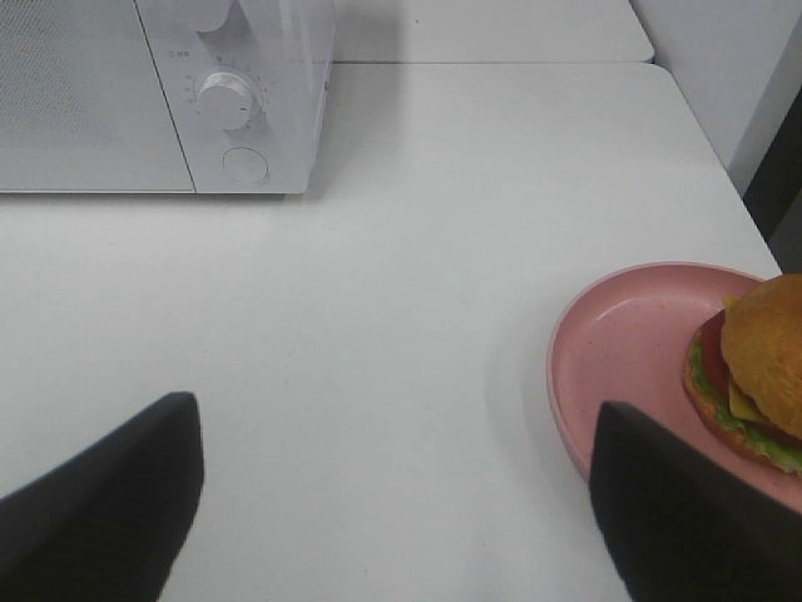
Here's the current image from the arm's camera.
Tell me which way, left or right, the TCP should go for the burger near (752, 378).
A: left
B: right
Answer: B
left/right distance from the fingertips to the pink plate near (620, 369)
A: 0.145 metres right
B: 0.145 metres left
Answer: A
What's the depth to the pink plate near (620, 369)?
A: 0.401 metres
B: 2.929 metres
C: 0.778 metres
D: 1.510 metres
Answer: A
